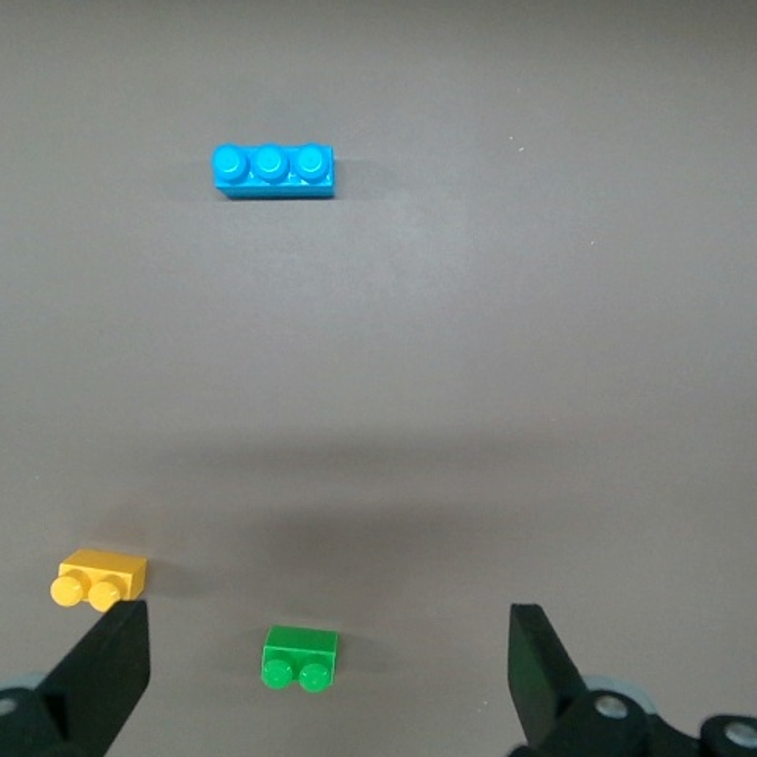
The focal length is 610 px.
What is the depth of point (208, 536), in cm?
55.7
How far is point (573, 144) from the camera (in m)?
0.52
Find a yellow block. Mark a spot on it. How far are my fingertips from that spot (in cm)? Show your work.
Where the fingertips would meet: at (332, 616), depth ≈ 16.4 cm
Yellow block: at (104, 576), depth ≈ 51.9 cm
Ahead = object depth - fingertip depth = 51.9 - 16.4 = 35.5 cm
Right of the fingertips ≈ -21.7 cm
Down from the fingertips ≈ 10.1 cm
Distance = sqrt(ahead^2 + right^2 + down^2) = sqrt(35.5^2 + (-21.7)^2 + 10.1^2) = 42.8 cm
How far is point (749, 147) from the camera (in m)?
0.52
